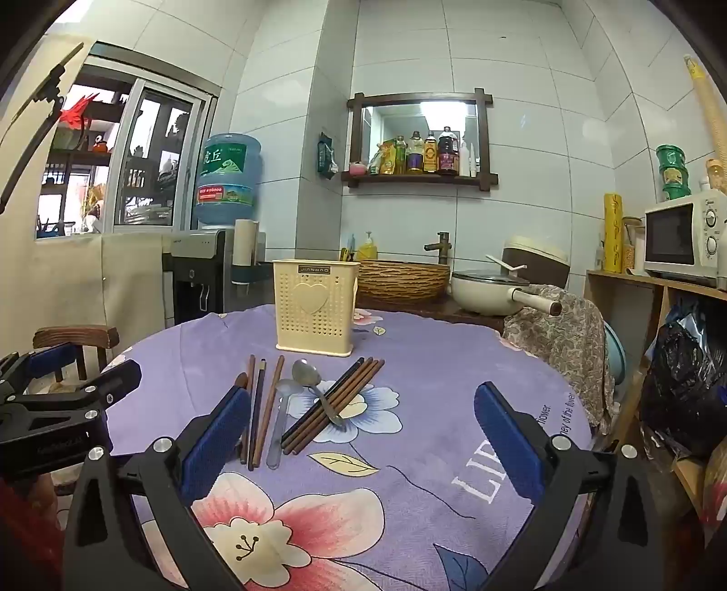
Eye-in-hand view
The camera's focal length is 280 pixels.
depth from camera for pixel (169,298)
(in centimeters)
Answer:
100.1cm
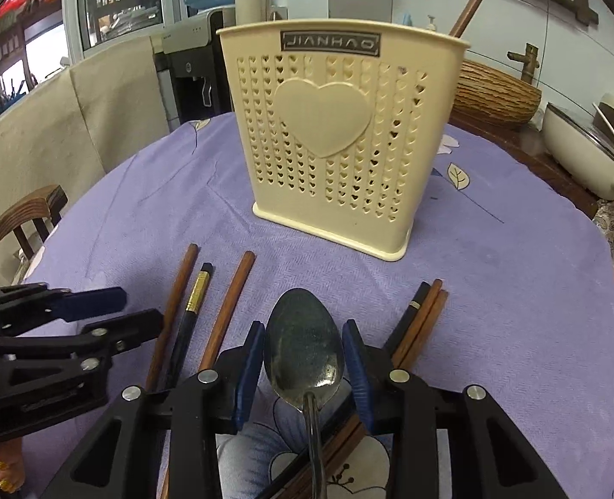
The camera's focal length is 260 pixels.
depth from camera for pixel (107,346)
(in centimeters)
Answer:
8.7cm
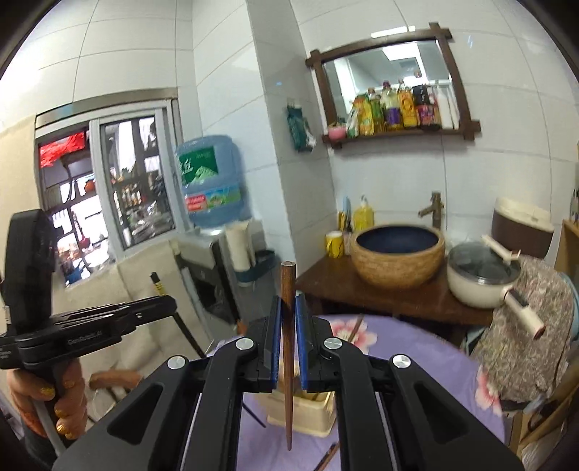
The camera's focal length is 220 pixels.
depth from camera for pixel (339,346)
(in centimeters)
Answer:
7.6cm
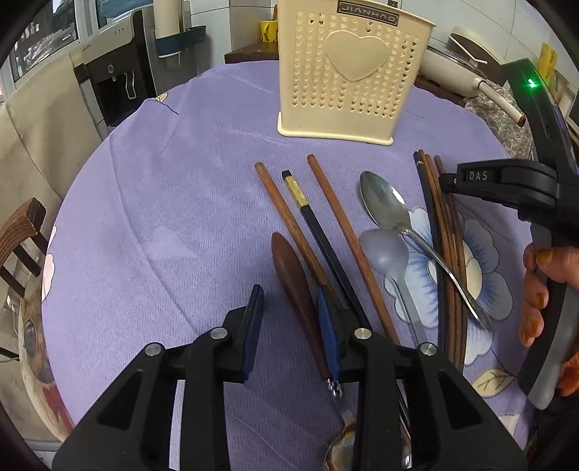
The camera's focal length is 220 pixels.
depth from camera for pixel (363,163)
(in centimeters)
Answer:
19.9cm
